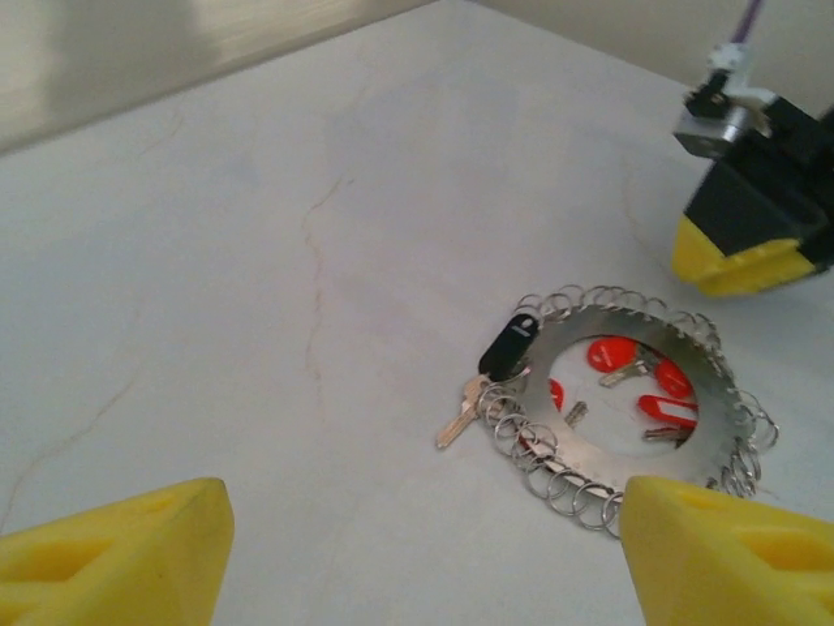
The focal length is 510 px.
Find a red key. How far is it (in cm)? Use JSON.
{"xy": [673, 411], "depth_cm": 30.0}
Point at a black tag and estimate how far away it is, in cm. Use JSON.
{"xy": [511, 344], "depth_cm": 30.4}
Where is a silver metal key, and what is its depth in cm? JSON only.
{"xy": [473, 387], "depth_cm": 30.4}
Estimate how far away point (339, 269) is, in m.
0.363
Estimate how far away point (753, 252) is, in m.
0.273
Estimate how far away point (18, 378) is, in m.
0.294
